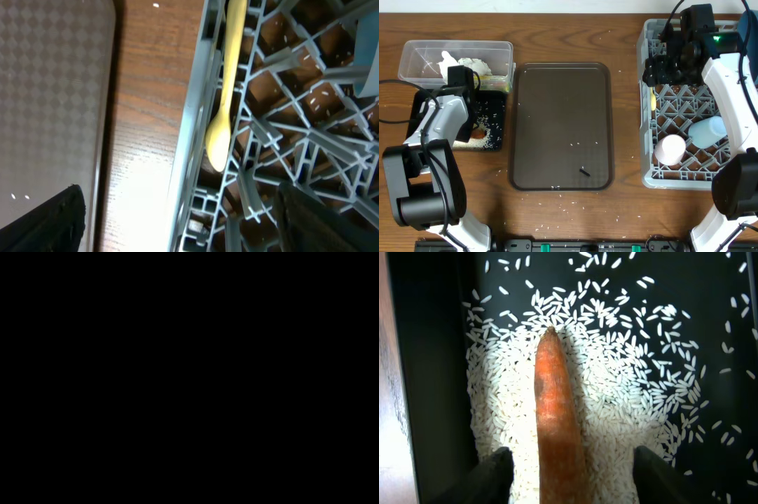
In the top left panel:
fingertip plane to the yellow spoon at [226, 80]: 14 cm
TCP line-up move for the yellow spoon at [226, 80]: 5 cm right, 1 cm up
